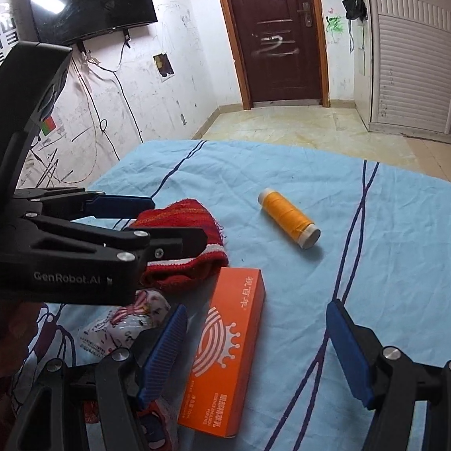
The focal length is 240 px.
Would turning the camera to the right make the spool drift toward the edge of the frame?
No.
Sliding the camera sideways to get the spool out of the shot quickest, which way should it move, right or left?
Left.
